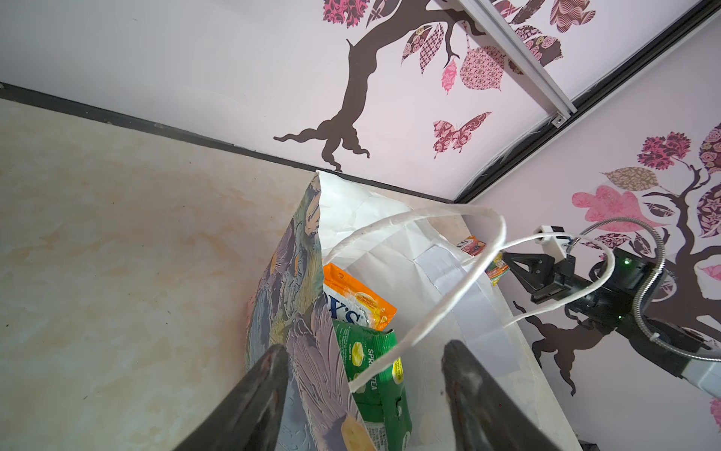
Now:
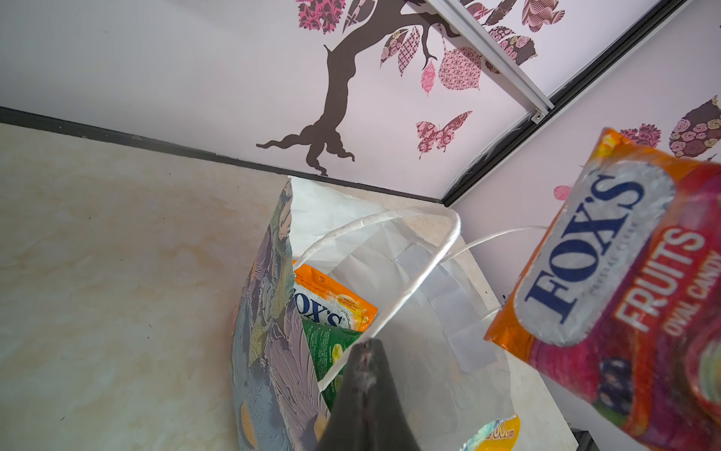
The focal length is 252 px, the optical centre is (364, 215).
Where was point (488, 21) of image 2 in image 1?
[515, 20]
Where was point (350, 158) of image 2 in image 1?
[365, 155]
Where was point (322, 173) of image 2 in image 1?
[337, 168]
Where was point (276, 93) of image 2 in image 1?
[296, 86]
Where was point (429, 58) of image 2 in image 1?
[452, 56]
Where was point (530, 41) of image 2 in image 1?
[556, 41]
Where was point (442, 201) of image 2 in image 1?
[454, 202]
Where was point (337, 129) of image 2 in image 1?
[354, 125]
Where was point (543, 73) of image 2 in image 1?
[568, 75]
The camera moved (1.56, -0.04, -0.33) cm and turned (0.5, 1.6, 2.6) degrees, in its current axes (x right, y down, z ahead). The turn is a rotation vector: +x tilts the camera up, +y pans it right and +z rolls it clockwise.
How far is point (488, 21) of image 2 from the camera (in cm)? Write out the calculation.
Same point in image 1: (515, 20)
Lens distortion: small, but non-square pixels can throw off triangulation
Estimated depth ≈ 51.2 cm
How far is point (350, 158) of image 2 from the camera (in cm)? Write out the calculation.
Same point in image 1: (365, 155)
Lens distortion: small
Without the rotation = (365, 155) rotated by (-0.5, -1.6, -2.6) degrees = (355, 157)
Shift in x = 355 − 350 = 5 px, too small to triangulate
Estimated depth ≈ 68.4 cm
